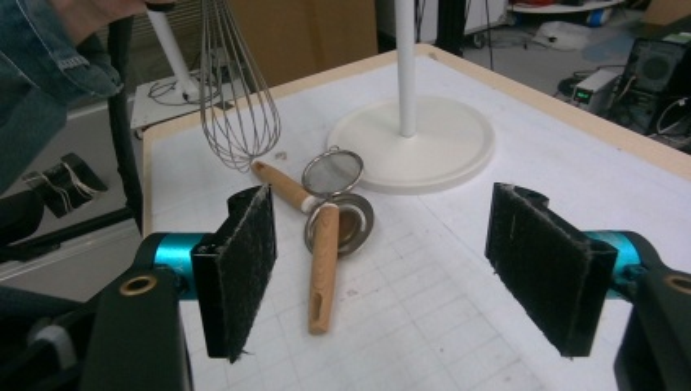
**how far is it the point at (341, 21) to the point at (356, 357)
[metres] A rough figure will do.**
1.97 m

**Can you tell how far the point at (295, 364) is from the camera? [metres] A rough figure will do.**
0.26 m

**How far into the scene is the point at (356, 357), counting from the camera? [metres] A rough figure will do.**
0.25 m

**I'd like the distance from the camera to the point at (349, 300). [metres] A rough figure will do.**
0.29 m

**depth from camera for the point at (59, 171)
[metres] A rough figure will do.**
1.53 m

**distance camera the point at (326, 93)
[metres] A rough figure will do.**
0.60 m

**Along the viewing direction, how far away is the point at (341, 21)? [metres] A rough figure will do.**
1.91 m

